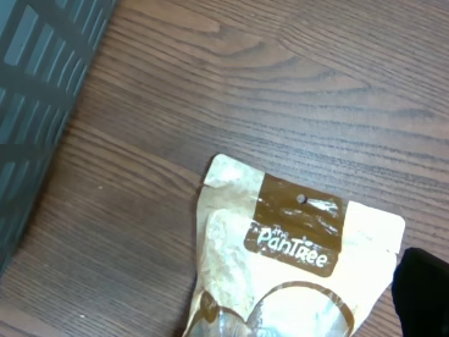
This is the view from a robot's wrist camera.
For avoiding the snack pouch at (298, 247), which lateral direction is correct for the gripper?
left
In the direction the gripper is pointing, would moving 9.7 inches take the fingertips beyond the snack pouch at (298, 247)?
yep
